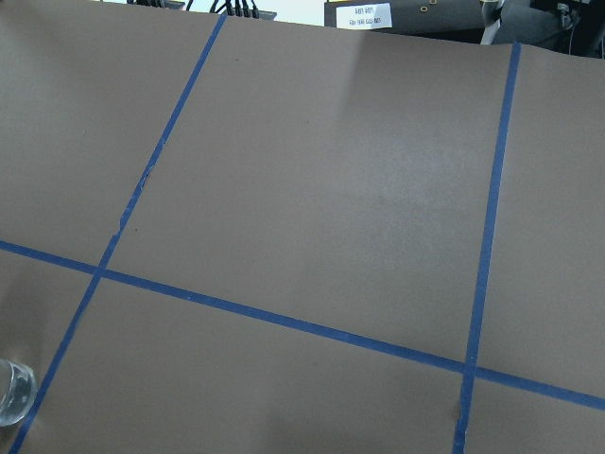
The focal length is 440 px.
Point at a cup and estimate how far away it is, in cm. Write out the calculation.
Location: (17, 380)
Opposite edges: (18, 363), (18, 420)
Apparent size = 420 - 363 = 57 px
Real size: about 5.4 cm
Distance = focal length * real size / apparent size = 440 * 5.4 / 57 = 41.7 cm
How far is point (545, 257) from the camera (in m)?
0.441
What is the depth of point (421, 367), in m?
0.413
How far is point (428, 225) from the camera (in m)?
0.469
